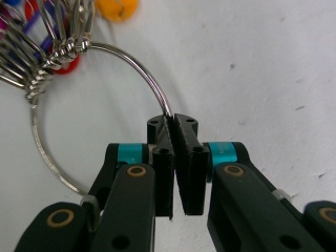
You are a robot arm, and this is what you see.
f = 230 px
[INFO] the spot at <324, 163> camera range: 140 mm
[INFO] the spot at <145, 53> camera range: 128 mm
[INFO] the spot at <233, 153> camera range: 83 mm
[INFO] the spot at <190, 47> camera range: 128 mm
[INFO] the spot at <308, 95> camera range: 134 mm
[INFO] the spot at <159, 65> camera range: 129 mm
